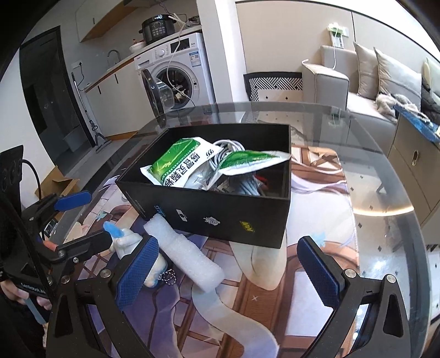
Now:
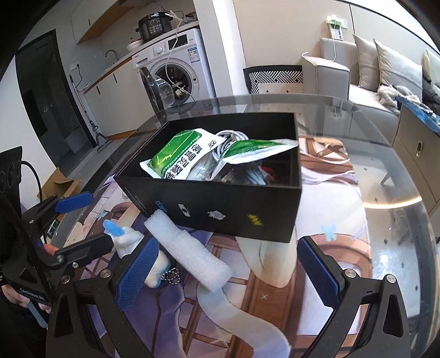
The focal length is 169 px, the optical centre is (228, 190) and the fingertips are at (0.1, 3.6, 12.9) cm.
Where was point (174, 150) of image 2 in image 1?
[173, 158]
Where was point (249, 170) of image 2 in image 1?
[243, 179]
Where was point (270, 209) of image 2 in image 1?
[262, 218]
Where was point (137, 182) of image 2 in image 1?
[138, 187]
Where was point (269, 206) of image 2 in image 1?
[261, 214]
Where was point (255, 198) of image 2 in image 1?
[248, 207]
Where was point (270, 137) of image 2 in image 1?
[265, 148]
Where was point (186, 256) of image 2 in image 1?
[182, 258]
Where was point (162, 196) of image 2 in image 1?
[161, 201]
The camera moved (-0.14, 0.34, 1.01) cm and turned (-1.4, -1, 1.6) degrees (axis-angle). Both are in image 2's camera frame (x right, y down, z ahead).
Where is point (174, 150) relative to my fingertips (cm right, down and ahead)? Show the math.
Match in image 1: (173, 158)
Lens distortion: small
Corrected for the turn = (173, 158) rotated by (1.4, 1, -1.6) degrees = (175, 155)
Parallax in y = 155 − 150 = 5 px, too small to triangulate
Depth ≈ 16.7 cm
Right of the camera ≈ -5.6 cm
Down from the camera ≈ -4.2 cm
From the fingertips = (right, down, depth) − fingertips = (-5.6, -4.2, 16.7) − (0.1, 3.6, 12.9) = (-5.7, -7.8, 3.8) cm
Would closing now pinch that exact spot? no
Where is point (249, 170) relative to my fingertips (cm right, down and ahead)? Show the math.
Match in image 1: (243, 179)
Lens distortion: small
Corrected for the turn = (243, 179) rotated by (1.4, 1, -1.6) degrees = (246, 174)
Parallax in y = 174 − 170 = 4 px, too small to triangulate
Depth ≈ 14.4 cm
Right of the camera = (x − centre x) × depth ÷ focal length = (249 − 228) × 14.4 ÷ 169 = 1.8 cm
Down from the camera = (y − centre y) × depth ÷ focal length = (170 − 190) × 14.4 ÷ 169 = -1.7 cm
From the fingertips = (right, down, depth) − fingertips = (1.8, -1.7, 14.4) − (0.1, 3.6, 12.9) = (1.7, -5.3, 1.5) cm
Would closing now pinch that exact spot? no
